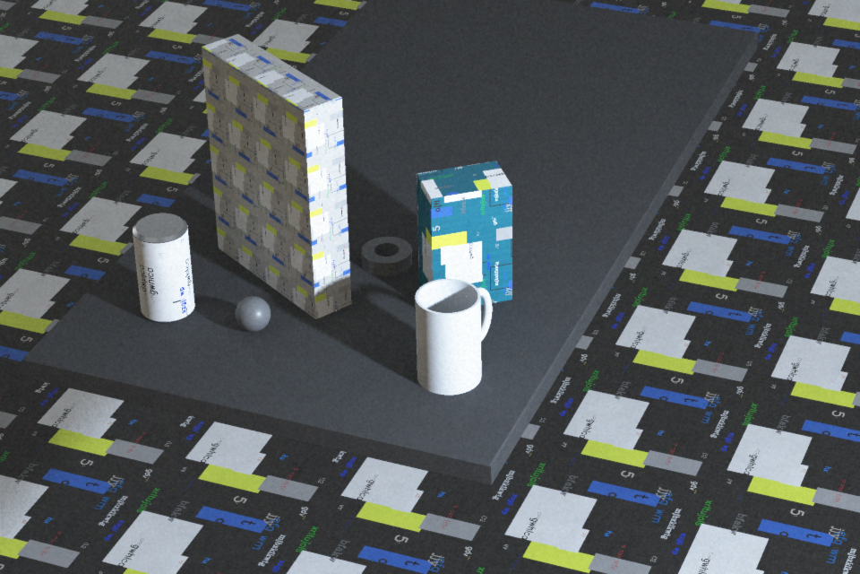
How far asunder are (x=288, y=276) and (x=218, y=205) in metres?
0.155

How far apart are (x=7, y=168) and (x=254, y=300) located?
2.017 meters

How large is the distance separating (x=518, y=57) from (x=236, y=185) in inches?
26.99

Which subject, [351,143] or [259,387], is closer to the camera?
[259,387]

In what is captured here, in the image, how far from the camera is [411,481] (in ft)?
11.988

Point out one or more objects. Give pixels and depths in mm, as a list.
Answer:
- ball (253, 314): 2661 mm
- mug (451, 334): 2524 mm

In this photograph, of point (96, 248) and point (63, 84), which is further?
point (63, 84)

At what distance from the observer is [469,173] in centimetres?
267.3

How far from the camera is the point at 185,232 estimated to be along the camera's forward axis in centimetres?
266.1

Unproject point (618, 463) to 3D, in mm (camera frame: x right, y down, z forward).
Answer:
(313, 293, 3683)

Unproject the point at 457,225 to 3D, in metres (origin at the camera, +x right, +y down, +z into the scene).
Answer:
(0.033, -0.073, 2.655)

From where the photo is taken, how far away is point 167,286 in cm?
267.5

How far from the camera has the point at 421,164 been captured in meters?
3.023

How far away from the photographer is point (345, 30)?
337.1 cm

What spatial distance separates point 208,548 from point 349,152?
2.611 feet

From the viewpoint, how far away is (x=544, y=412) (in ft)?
12.494

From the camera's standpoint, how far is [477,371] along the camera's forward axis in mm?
2574

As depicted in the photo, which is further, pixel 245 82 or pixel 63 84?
pixel 63 84
